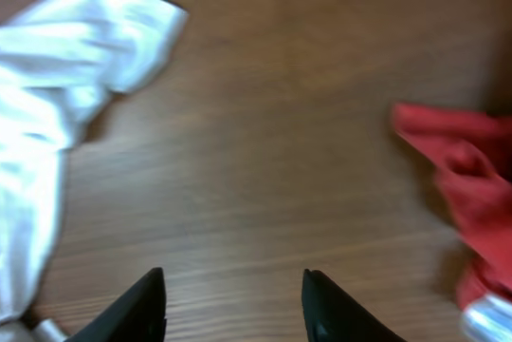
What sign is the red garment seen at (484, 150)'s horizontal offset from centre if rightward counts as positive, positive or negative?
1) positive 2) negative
1
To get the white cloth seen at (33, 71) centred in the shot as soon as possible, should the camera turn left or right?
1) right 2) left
2
